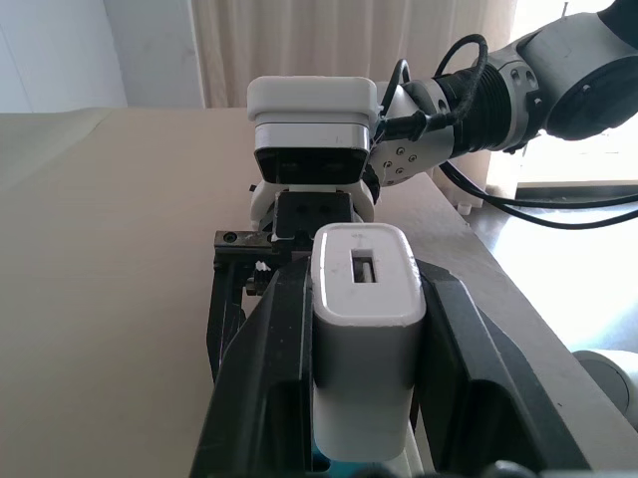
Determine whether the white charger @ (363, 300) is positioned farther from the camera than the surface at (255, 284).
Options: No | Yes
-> No
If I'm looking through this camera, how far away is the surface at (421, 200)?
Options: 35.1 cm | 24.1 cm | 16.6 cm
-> 35.1 cm
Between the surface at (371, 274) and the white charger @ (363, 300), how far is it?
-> 1.0 cm
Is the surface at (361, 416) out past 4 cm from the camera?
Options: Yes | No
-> Yes
